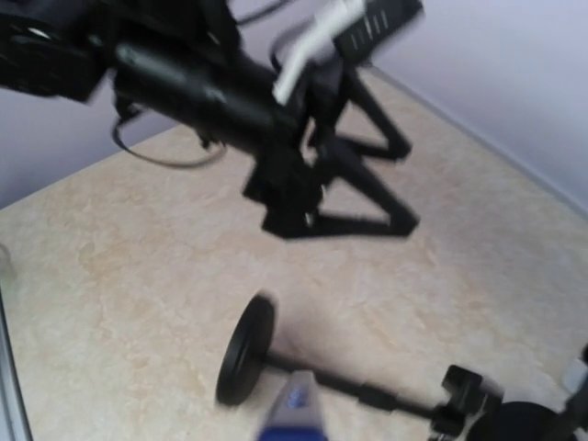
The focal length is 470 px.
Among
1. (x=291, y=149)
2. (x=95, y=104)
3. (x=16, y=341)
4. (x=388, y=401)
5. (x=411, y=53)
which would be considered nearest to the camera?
(x=291, y=149)

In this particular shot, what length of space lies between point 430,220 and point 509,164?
17.3 cm

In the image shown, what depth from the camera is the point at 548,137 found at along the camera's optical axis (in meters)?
0.60

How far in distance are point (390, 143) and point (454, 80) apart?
0.45m

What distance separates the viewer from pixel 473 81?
2.232ft

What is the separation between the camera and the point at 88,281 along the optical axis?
57.3 cm

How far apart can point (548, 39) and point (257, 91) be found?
1.521ft

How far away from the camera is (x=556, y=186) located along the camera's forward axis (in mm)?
618

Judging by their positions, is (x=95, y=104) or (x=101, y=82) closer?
(x=101, y=82)

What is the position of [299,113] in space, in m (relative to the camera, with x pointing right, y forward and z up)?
(0.006, 0.259, 0.060)

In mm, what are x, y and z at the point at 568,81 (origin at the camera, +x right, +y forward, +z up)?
(355, 532, 178)

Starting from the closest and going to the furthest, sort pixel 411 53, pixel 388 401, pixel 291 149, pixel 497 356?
1. pixel 291 149
2. pixel 388 401
3. pixel 497 356
4. pixel 411 53

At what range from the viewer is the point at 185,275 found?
0.57 meters

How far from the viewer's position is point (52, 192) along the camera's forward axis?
703 millimetres

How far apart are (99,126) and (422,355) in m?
0.62

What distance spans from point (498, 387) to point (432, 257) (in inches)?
6.85

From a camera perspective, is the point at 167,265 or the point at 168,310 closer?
the point at 168,310

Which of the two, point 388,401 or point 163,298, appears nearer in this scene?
point 388,401

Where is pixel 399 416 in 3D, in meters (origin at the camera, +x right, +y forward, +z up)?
(0.105, 0.425, -0.188)

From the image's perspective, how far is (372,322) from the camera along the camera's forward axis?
49.9 centimetres

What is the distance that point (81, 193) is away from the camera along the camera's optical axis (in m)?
0.69

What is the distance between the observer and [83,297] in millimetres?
557

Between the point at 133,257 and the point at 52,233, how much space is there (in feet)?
0.50
